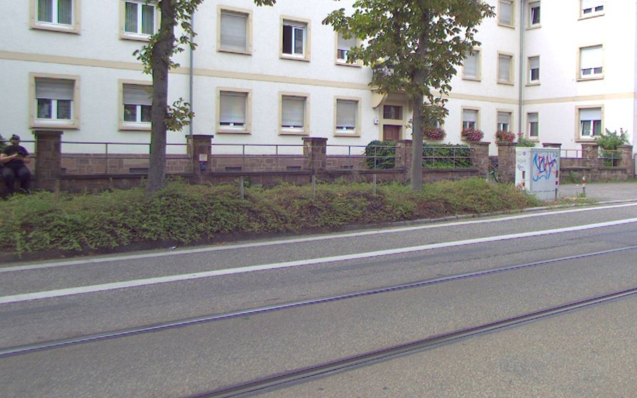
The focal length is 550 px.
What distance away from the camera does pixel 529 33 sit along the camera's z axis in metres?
30.0

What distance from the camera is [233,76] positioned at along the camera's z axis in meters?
20.9

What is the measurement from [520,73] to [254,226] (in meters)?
25.5

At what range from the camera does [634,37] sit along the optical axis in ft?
84.9

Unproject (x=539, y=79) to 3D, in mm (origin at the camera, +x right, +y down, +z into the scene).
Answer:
(12039, -6228, 29710)

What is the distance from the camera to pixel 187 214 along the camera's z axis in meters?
9.10

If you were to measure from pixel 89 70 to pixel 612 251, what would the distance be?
16165mm

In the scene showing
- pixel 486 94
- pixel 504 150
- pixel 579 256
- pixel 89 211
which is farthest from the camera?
pixel 486 94

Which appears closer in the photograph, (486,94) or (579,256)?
(579,256)

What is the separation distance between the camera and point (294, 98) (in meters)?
22.7

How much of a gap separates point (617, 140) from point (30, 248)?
1033 inches

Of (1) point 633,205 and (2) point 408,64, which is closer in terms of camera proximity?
(2) point 408,64

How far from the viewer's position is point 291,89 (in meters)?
22.4

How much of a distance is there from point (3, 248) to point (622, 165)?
86.1 ft

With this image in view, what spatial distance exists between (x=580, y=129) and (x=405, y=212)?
2069 centimetres

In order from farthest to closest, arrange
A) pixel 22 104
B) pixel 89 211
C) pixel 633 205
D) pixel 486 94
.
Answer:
pixel 486 94 > pixel 22 104 > pixel 633 205 > pixel 89 211

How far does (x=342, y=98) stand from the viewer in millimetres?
24107

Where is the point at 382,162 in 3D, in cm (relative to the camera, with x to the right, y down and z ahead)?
(239, -133, 2071)

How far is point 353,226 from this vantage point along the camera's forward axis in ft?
35.1

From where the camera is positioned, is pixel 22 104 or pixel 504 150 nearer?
pixel 22 104

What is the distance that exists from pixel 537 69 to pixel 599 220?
67.2 ft

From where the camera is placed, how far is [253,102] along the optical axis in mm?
21519

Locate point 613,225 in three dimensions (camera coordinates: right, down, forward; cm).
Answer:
(579, 48, 1097)
